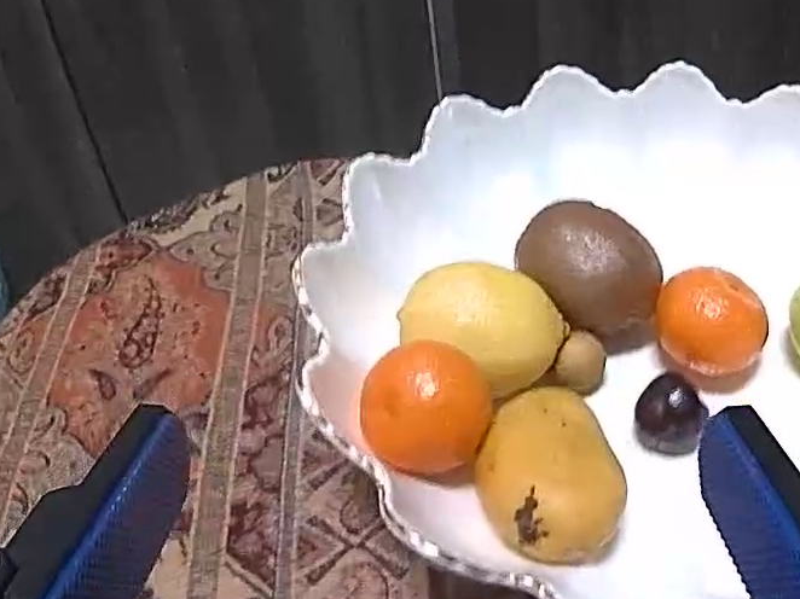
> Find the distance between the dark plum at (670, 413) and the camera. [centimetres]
25.7 centimetres
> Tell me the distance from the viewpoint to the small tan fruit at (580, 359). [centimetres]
28.8 centimetres
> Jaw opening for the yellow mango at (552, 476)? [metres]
0.046 metres
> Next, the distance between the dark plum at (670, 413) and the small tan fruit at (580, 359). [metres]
0.045 metres
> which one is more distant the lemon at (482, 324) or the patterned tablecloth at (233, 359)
the patterned tablecloth
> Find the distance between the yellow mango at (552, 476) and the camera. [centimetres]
22.1 centimetres
